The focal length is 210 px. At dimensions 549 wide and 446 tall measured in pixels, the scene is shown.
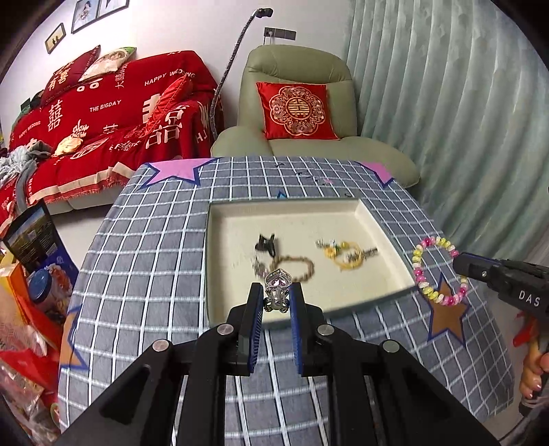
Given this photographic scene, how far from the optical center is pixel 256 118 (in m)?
1.063

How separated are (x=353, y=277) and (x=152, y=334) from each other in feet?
0.944

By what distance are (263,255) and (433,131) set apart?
101.5 cm

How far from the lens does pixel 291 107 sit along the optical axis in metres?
0.977

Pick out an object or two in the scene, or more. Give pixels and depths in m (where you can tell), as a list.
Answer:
- checked tablecloth (144,240): 0.308 m
- silver heart-shaped pendant (279,287)
- tray (213,261)
- black clip (266,244): 0.317 m
- brown braided bracelet (299,266)

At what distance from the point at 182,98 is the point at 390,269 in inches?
46.34

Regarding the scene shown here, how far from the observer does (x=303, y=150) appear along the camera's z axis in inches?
36.17

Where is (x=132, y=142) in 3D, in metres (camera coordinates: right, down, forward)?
(-0.730, -0.468, 0.814)

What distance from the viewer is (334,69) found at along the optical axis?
1.055 m

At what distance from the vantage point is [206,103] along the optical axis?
1.036 metres

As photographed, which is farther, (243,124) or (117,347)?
(243,124)

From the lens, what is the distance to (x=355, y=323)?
0.248 m

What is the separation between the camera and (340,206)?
1.314 ft

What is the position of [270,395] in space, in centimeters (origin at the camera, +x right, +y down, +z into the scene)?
(-0.7, 17.0, 17.8)

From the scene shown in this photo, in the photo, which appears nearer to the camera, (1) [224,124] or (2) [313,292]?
(2) [313,292]

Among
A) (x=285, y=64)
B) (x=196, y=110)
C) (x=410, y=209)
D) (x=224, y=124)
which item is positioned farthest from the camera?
(x=224, y=124)

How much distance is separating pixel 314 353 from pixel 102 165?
1.208 metres

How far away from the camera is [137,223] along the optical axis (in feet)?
1.100
